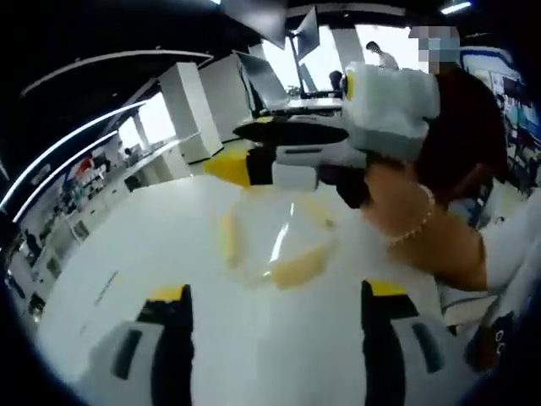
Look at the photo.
1. Pixel column 287, row 171 vs pixel column 224, row 205: is the first one nearer the camera? Format: JSON
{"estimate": true}
2. Say the depth of pixel column 321, row 347. (Unit: mm) Format: JSON
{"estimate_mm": 124}
3. From where this photo was taken, how far away is pixel column 359, row 134? (Unit: mm) Format: JSON
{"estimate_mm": 105}
4. Depth-wise, pixel column 123, row 227 or pixel column 193, row 132: which comes first? Format: JSON
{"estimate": "pixel column 123, row 227"}
5. i need the depth for pixel column 282, row 196
(Unit: mm) Format: JSON
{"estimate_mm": 358}
